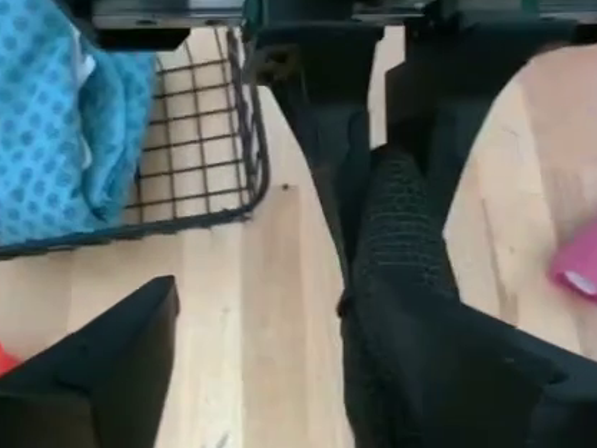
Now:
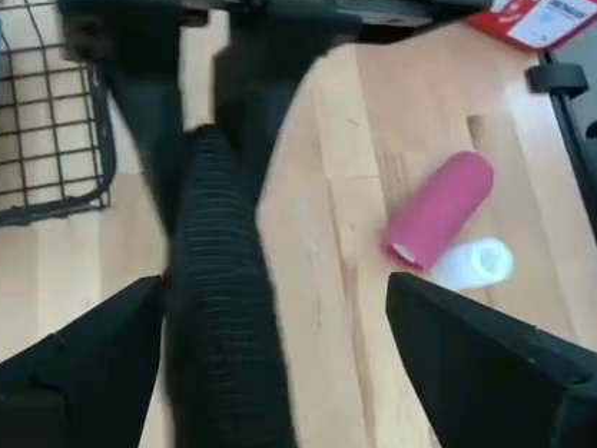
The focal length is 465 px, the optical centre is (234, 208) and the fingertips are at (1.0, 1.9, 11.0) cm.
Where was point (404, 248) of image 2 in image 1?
[580, 277]
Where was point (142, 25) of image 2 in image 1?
[334, 50]
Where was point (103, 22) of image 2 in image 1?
[297, 50]
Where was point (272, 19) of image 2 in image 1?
[466, 31]
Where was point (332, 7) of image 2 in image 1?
[533, 12]
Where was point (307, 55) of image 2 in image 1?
[506, 63]
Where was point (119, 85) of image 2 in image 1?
[295, 106]
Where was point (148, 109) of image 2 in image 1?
[332, 130]
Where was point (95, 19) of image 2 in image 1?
[288, 47]
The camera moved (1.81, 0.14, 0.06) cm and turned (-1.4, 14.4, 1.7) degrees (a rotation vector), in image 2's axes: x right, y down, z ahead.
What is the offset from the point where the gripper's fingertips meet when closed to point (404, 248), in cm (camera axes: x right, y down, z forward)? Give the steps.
Match in image 1: (580, 277)
Lens distortion: small, but there's too little parallax to triangulate reliably
Depth by eye ≈ 35.0 cm
Right of the camera = (x − centre x) × depth ÷ focal length = (404 − 234) × 35.0 ÷ 465 = 12.8 cm
Down from the camera = (y − centre y) × depth ÷ focal length = (248 − 208) × 35.0 ÷ 465 = 3.0 cm
Offset = (right, down, depth) − fingertips = (12.8, 3.0, 35.0) − (1.0, 1.9, 11.0) = (11.8, 1.1, 24.0) cm
Is that point where the fingertips would close? no
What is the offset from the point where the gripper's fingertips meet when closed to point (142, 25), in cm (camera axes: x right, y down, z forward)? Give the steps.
Match in image 1: (334, 50)
Lens distortion: small
Without the rotation = (334, 50) rotated by (1.4, -14.4, -1.7) degrees = (211, 39)
Disparity in x = 211 − 142 = 69 px
Pixels from centre = 211 − 234 = -23 px
Depth = (focal length × move right − pixels from centre × move ahead) ÷ disparity = (465 × 1.81 − (-23) × 0.06) ÷ 69 = (841.65 − (-1.38)) ÷ 69 = 843.03 ÷ 69 = 12.2 cm
Right of the camera = (x − centre x) × depth ÷ focal length = (142 − 234) × 12.2 ÷ 465 = -2.4 cm
Down from the camera = (y − centre y) × depth ÷ focal length = (25 − 208) × 12.2 ÷ 465 = -4.8 cm
Offset = (right, down, depth) − fingertips = (-2.4, -4.8, 12.2) − (1.0, 1.9, 11.0) = (-3.4, -6.7, 1.2) cm
Is that point where the fingertips would close? no
